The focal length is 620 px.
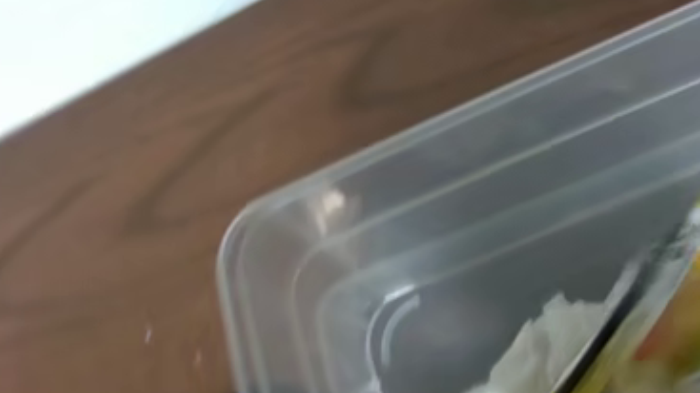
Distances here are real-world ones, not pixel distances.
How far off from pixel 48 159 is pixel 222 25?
0.132 metres

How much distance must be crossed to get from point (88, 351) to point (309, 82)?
18.0cm

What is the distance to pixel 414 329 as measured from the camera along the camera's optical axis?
257 millimetres

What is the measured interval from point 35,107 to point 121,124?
6.3cm

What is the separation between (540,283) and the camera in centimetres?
24.8

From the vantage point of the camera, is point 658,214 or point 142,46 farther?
point 142,46

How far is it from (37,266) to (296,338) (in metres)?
0.221

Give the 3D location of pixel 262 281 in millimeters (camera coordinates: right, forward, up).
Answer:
(-27, 190, -26)

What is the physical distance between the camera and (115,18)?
1.153 feet

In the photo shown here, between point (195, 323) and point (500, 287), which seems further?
point (195, 323)

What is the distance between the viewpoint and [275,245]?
195 millimetres

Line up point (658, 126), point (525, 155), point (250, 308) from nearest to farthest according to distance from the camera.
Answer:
point (250, 308) → point (525, 155) → point (658, 126)

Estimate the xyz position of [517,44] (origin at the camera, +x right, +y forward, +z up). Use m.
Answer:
(0.081, 0.303, 0.073)

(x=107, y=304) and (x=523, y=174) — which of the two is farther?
(x=107, y=304)

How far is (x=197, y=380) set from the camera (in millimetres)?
285

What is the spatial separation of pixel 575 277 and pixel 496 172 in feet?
0.219

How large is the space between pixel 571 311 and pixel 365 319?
0.284 feet

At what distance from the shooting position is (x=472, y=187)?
21.6 centimetres

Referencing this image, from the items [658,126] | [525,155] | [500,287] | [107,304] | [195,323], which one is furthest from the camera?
[107,304]

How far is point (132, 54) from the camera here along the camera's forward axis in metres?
0.377

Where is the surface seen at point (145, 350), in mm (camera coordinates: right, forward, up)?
(-100, 301, -76)

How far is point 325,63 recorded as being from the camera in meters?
0.337

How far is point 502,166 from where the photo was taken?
207mm
